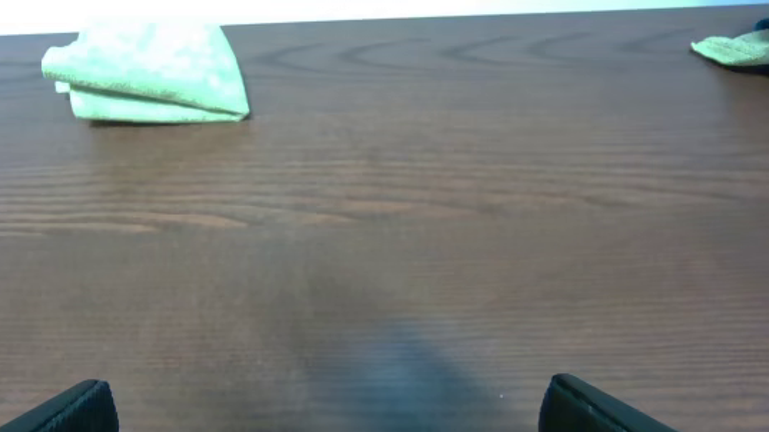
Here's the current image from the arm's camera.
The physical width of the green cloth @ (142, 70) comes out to 8.5 centimetres.
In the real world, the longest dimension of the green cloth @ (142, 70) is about 15.2 centimetres.
